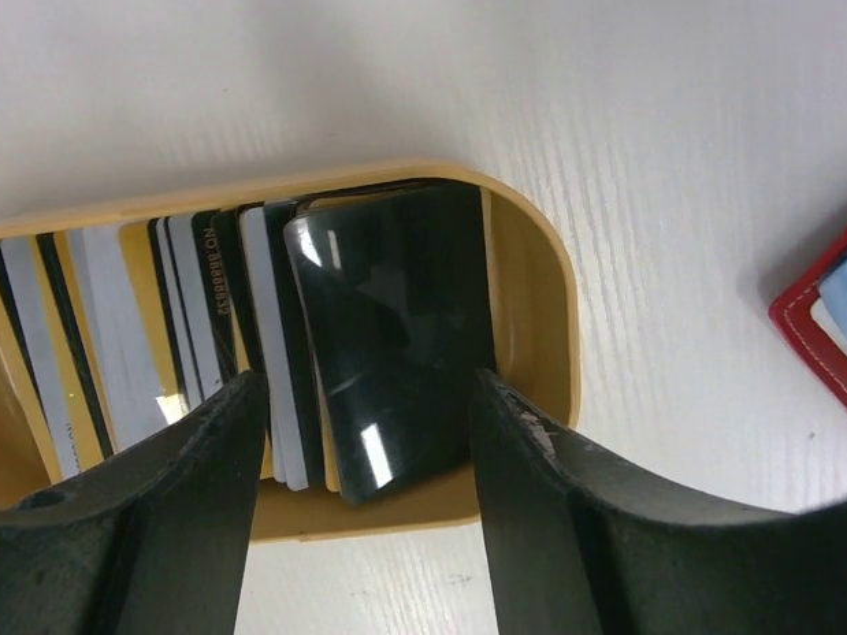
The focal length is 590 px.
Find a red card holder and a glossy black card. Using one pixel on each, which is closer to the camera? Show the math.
Red card holder: pixel (809, 340), depth ≈ 18.6 cm
Glossy black card: pixel (386, 252), depth ≈ 15.5 cm
Comparison: 15.5 < 18.6
Answer: glossy black card
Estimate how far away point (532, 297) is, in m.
0.16
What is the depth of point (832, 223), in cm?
18.1
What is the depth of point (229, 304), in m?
0.16
